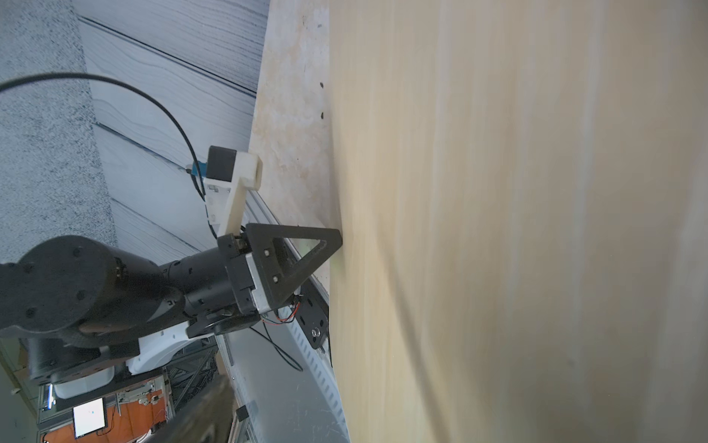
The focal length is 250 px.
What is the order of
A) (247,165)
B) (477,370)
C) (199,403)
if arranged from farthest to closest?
(247,165), (477,370), (199,403)

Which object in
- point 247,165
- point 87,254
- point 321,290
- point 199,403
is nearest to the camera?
point 199,403

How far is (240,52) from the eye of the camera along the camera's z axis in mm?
467

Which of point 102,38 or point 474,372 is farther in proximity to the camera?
point 102,38

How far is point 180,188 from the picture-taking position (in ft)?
1.908

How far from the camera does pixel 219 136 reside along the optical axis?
1.801 ft

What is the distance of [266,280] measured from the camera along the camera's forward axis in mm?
191

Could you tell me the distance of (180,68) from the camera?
470 mm

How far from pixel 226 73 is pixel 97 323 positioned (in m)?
0.451

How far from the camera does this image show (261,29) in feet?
1.517

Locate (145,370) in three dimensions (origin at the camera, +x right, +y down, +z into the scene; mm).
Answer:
(-268, 178, 309)

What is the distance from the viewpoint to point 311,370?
38.7 cm

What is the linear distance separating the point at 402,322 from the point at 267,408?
550 millimetres

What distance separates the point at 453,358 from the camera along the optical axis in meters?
0.125

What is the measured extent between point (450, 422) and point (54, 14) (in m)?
0.687

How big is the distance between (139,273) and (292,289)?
116 mm

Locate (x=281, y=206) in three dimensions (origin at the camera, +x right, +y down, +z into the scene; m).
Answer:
(-0.123, -0.022, 0.423)

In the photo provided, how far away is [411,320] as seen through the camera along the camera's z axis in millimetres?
150

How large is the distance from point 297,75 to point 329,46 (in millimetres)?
71

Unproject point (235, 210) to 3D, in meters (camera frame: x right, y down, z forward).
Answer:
(-0.113, -0.009, 0.240)

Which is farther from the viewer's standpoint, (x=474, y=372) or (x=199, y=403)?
(x=474, y=372)

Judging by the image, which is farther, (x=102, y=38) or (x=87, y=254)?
(x=102, y=38)

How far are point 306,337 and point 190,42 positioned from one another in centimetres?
50.7
